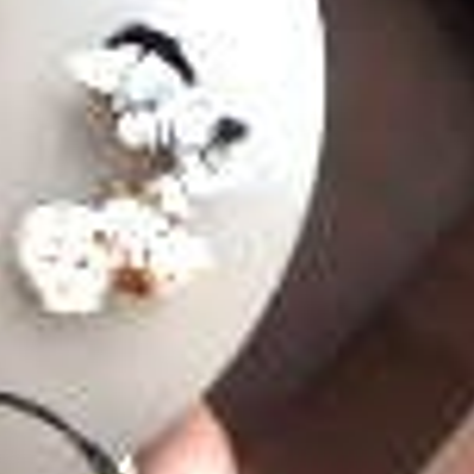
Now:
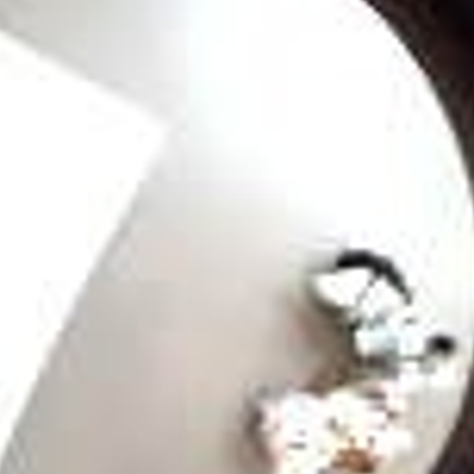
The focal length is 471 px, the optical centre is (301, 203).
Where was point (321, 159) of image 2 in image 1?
out of view
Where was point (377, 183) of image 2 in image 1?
out of view
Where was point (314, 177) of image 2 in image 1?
out of view
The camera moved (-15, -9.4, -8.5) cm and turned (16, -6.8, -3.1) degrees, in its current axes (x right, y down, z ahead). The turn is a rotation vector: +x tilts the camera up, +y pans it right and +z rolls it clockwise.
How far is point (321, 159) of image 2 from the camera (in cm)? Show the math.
Match in image 1: out of view, so can't triangulate
Estimated depth: about 55.5 cm
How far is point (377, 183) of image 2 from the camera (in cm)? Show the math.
Match in image 1: out of view, so can't triangulate
Estimated depth: about 57.2 cm
